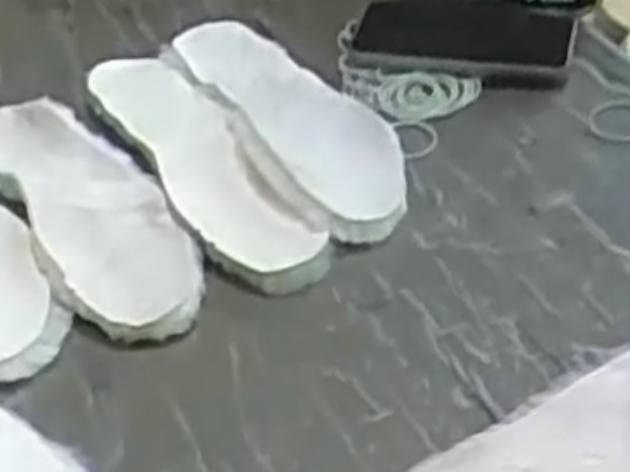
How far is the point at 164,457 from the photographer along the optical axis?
60.3 centimetres

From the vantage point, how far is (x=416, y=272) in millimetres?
710

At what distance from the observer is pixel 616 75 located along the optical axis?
0.836 m

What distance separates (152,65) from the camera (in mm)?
857

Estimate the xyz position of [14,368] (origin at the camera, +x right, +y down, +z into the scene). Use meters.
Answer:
(-0.171, 0.075, 0.656)

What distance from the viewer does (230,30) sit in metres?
0.869

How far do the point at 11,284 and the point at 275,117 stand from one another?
20.0 centimetres

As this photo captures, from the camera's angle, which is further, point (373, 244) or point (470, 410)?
point (373, 244)

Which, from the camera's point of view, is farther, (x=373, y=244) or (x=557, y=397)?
(x=373, y=244)

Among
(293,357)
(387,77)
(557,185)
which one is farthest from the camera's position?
(387,77)

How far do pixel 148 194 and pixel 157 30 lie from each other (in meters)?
0.229

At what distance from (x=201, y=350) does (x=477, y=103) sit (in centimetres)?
27.5

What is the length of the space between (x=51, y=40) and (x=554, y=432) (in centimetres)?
52.1

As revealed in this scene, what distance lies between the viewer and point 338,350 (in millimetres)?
653

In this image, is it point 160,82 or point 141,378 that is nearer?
point 141,378

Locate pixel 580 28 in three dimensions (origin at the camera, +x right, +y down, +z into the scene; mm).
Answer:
(188, -146, 845)

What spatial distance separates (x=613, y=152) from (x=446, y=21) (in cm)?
17.0

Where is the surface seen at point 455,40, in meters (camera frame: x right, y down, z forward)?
(0.100, -0.139, 0.849)

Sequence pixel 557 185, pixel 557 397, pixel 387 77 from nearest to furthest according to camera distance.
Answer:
pixel 557 397
pixel 557 185
pixel 387 77

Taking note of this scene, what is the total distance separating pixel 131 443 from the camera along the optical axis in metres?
0.608

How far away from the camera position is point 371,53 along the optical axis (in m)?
0.833

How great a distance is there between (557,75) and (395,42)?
0.378 ft

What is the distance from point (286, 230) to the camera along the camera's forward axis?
70.0 centimetres
